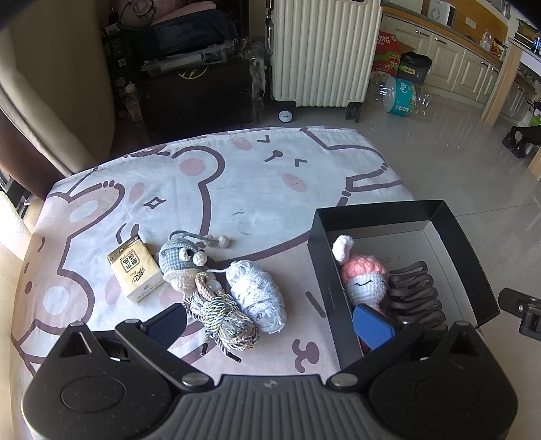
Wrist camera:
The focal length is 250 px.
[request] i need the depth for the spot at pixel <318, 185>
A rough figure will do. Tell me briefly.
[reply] Relative to the camera, the spot at pixel <318, 185> sits at a depth of 15 in.
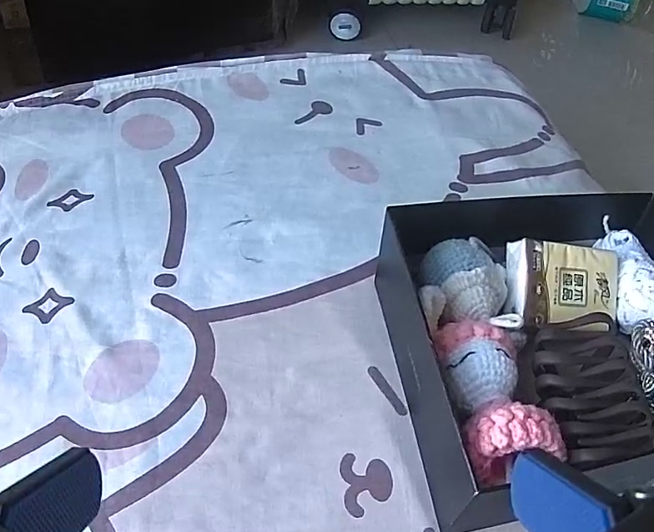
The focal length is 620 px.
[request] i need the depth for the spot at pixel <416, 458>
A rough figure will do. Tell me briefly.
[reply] Relative to the camera, the spot at pixel <416, 458> sits at a depth of 13 in.
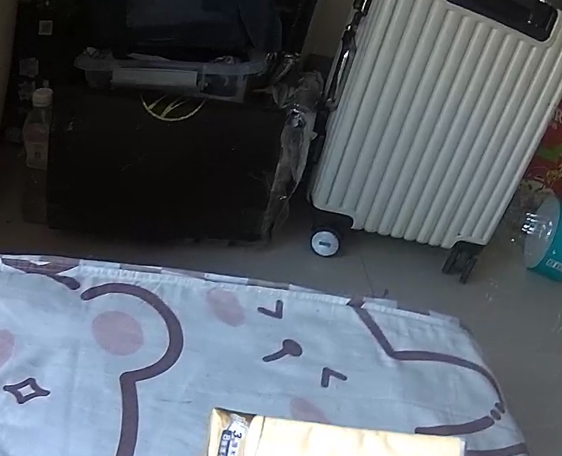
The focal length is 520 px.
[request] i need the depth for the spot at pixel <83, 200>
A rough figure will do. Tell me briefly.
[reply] Relative to the camera, the spot at pixel <83, 200> sits at a depth of 29 in.
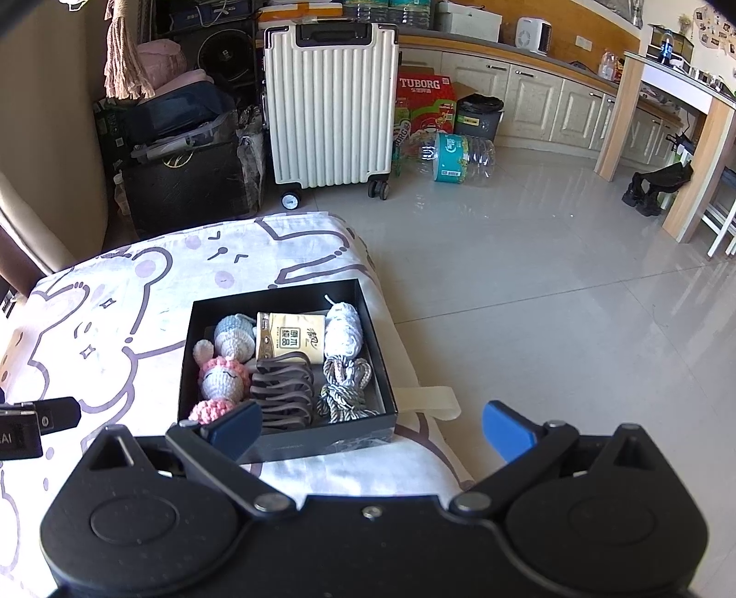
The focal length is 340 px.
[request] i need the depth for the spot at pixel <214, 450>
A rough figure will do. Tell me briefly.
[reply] Relative to the camera, the spot at pixel <214, 450> sits at a depth of 3 in.
